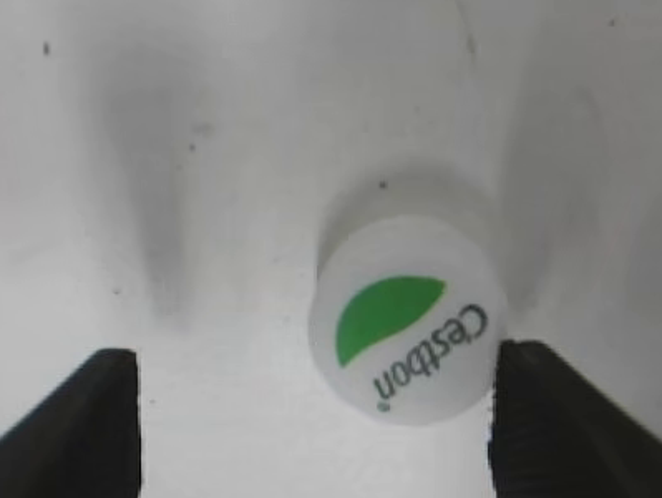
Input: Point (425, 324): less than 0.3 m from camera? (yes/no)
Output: Yes
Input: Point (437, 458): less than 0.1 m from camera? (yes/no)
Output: No
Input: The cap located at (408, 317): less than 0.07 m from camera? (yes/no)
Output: No
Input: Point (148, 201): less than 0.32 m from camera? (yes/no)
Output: Yes
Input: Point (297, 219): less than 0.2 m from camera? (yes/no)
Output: Yes
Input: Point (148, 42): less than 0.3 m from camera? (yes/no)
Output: Yes
